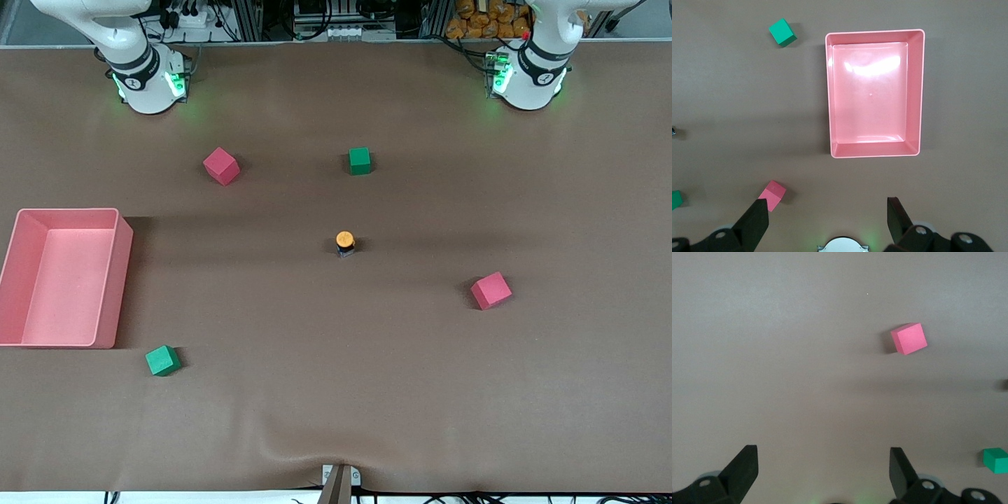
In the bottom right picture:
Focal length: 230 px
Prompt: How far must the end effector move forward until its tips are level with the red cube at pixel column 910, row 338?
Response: Something like 38.4cm.

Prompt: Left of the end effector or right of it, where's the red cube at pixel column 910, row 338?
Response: My answer: right.

